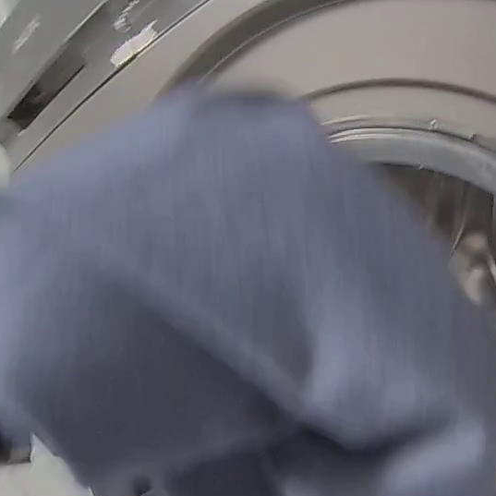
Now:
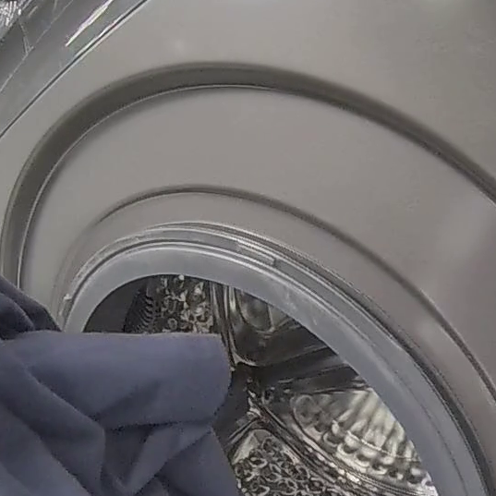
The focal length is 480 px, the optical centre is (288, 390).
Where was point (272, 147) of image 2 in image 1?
[469, 39]
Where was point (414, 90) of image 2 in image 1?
out of view
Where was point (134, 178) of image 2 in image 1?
[308, 77]
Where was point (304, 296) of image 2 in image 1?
out of view
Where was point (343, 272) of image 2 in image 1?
out of view
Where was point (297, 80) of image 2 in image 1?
out of view
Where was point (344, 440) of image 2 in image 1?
hidden
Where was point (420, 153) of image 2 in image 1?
out of view
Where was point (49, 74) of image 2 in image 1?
out of view
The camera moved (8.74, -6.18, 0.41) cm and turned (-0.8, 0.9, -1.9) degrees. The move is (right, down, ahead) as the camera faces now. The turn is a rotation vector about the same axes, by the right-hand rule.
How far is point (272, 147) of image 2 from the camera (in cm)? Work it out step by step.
Match in image 1: (469, 39)
Lens distortion: too large to triangulate
Depth by eye ≈ 16.8 cm
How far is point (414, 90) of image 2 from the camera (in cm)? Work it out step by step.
Match in image 1: out of view, so can't triangulate
Depth by eye ≈ 12.7 cm
